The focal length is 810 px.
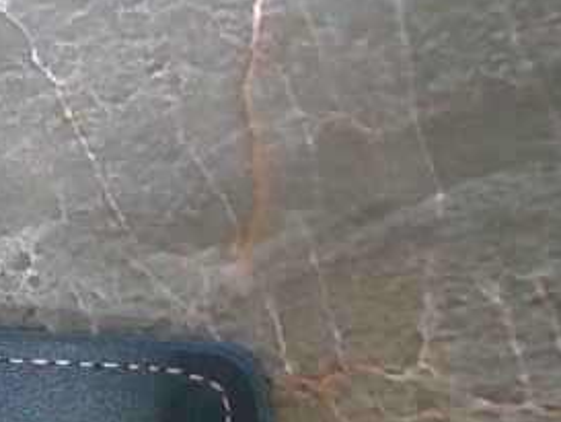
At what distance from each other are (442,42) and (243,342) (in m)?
0.036

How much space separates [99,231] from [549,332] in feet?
0.153

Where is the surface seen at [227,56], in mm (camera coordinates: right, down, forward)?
(-5, -15, 80)

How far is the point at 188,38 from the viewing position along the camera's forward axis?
8.0cm

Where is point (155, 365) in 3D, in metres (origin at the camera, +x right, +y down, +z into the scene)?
(-0.014, 0.017, 0.087)

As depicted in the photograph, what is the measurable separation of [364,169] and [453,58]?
13 mm

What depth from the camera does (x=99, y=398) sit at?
0.293 feet

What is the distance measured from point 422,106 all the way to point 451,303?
0.062 feet

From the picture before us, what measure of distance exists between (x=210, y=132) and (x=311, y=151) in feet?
0.034

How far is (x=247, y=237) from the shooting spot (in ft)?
0.273

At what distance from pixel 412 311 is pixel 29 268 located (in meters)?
0.044

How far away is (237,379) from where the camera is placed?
85 mm

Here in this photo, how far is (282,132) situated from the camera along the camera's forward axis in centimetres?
8.0

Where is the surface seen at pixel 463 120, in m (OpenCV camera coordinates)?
(0.016, -0.008, 0.075)

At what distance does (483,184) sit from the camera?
0.076 metres

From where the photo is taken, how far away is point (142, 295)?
8.8cm

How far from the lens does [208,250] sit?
85 mm

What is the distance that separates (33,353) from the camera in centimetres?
9.1
